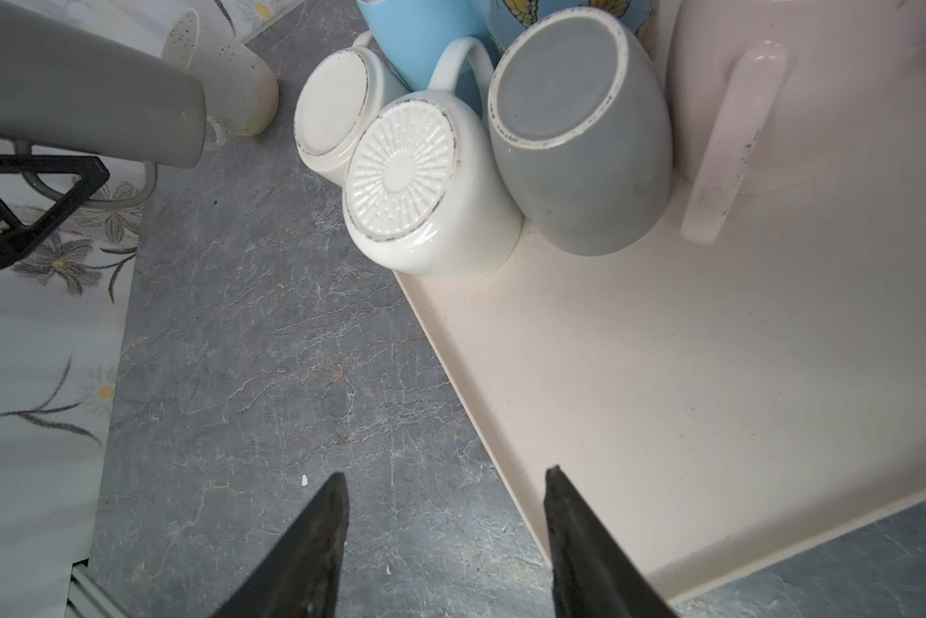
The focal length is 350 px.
**Is it wrong to say the pink mug near (772, 71) isn't to the right of the speckled mug near (222, 71)?**
yes

**To look directly at the pink mug near (772, 71), should a person sharing the camera's viewpoint turn right or left?**
right

**If the rule is 'grab the pink mug near (772, 71) unless it is farther from the camera than the speckled mug near (222, 71)', should the pink mug near (772, 71) be grabbed?**
yes

**Which half of the photo would you search to find the speckled mug near (222, 71), left or right?**
left

